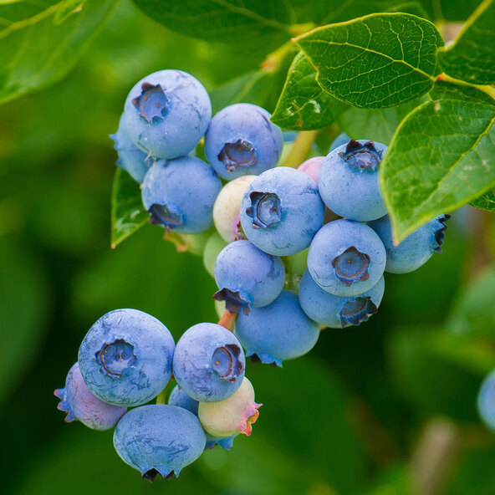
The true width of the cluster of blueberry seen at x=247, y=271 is 2 inches.
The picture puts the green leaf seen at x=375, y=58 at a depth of 6 inches.
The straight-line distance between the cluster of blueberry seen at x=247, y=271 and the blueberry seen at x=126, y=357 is 1 inch.
